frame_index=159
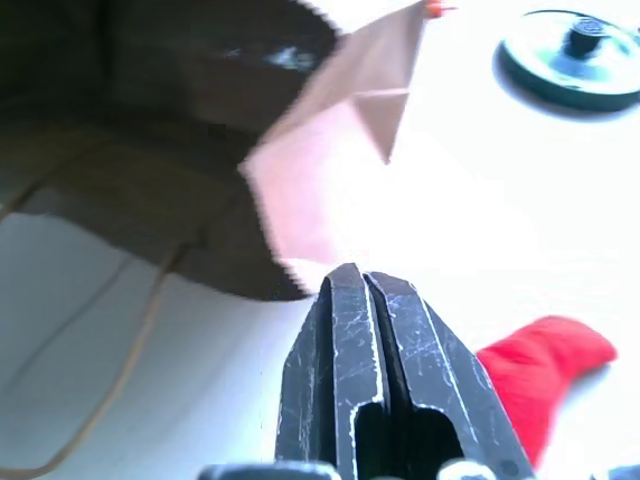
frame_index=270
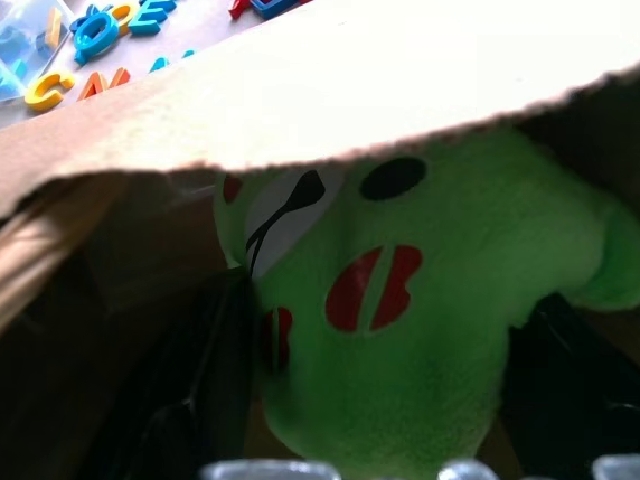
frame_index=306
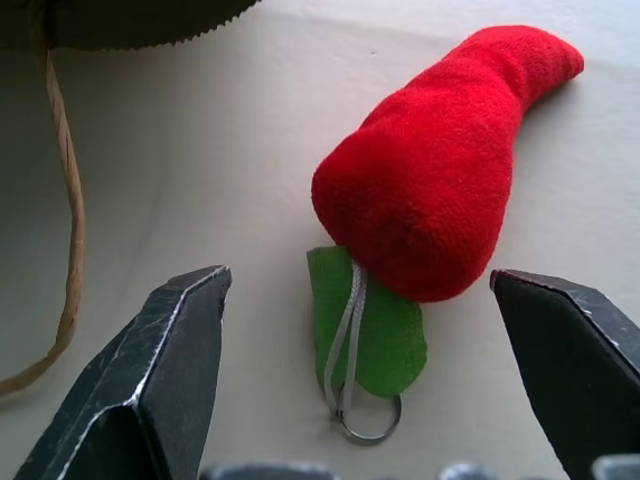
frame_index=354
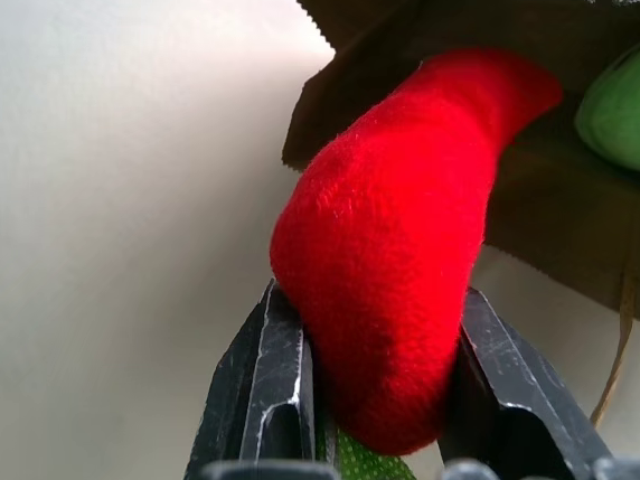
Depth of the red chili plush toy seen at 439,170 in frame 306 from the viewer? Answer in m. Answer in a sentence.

It's roughly 0.105m from the lens.

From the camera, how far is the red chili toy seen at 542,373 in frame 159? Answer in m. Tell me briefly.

Roughly 0.192m.

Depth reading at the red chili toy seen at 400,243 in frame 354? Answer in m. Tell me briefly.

Approximately 0.060m.

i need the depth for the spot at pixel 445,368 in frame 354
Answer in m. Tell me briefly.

Somewhere near 0.062m.

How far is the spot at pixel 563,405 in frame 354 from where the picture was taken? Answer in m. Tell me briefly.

Estimated at 0.058m.

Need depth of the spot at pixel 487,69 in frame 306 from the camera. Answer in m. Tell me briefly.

0.130m.

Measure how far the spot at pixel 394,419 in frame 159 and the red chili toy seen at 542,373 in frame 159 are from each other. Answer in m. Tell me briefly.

Around 0.162m, point to point.

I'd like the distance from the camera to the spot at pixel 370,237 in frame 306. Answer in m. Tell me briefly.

0.107m from the camera.

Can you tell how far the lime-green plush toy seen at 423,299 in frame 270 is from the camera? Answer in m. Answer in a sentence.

Its depth is about 0.075m.

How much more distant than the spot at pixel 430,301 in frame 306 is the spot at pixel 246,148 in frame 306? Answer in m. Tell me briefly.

About 0.043m.

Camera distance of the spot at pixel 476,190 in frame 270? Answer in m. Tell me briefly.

0.073m.

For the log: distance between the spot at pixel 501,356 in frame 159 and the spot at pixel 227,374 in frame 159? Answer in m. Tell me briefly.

Close to 0.124m.

